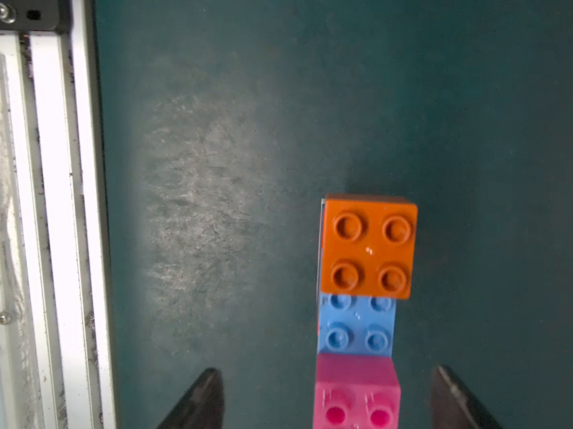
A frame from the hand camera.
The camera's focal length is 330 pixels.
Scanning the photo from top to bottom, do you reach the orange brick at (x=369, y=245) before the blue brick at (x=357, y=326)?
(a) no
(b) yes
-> (b) yes
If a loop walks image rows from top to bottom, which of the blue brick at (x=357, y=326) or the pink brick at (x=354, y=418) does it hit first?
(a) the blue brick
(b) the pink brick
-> (a) the blue brick
